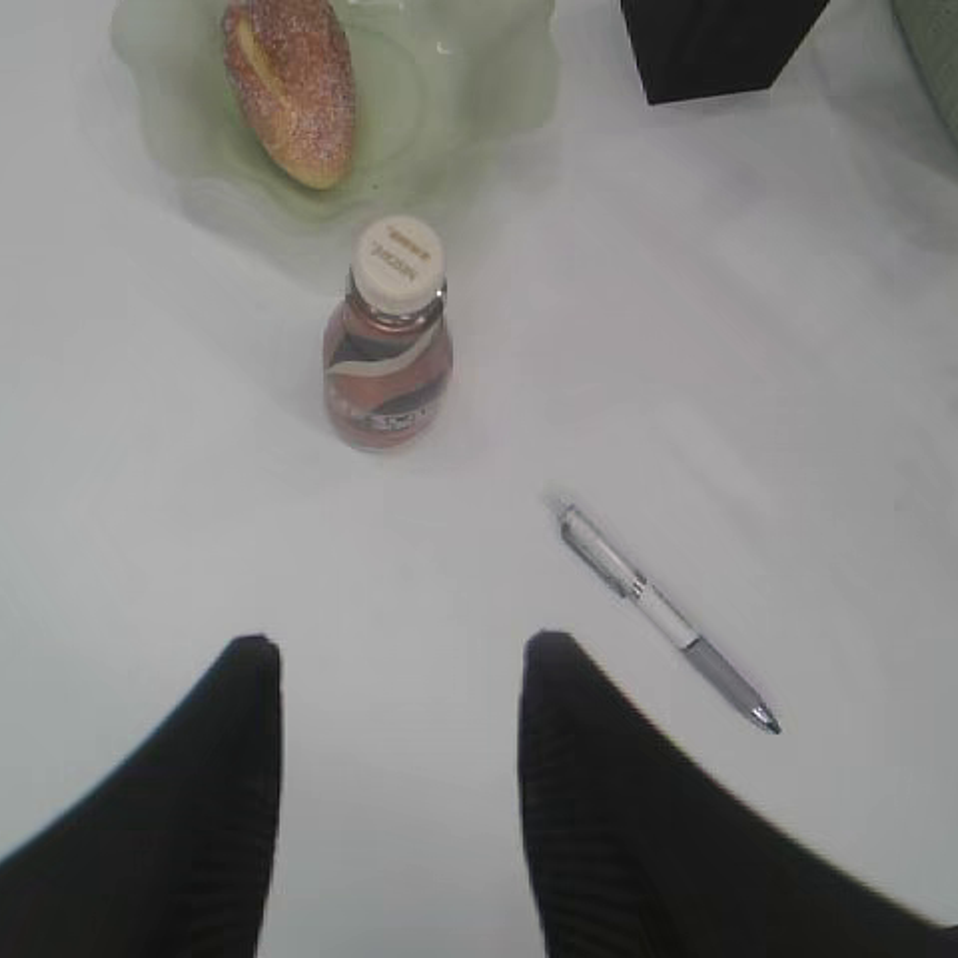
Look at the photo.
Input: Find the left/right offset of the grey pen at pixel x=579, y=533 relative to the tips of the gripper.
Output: 0.090 metres to the right.
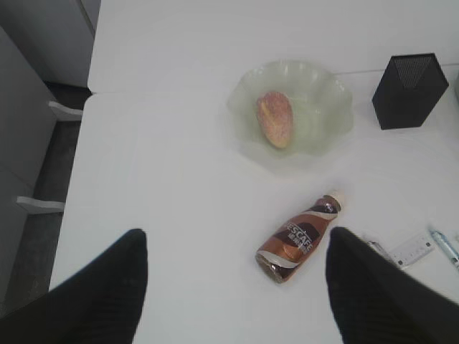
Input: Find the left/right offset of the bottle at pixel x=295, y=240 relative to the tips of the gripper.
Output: 0.087 metres to the right.
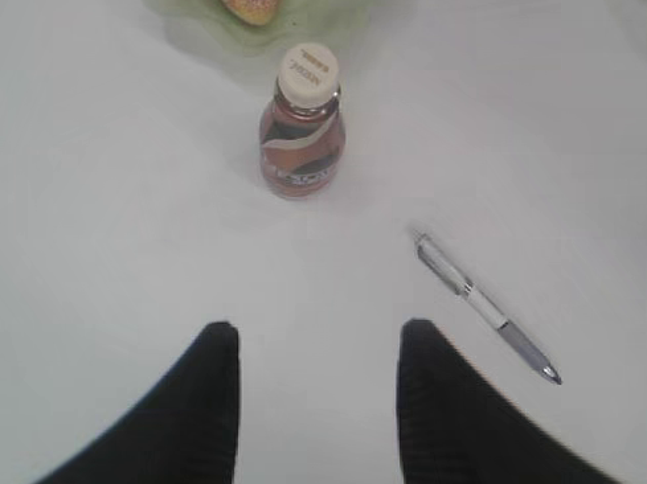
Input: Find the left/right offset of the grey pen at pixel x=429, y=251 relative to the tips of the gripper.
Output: 0.084 metres to the right.
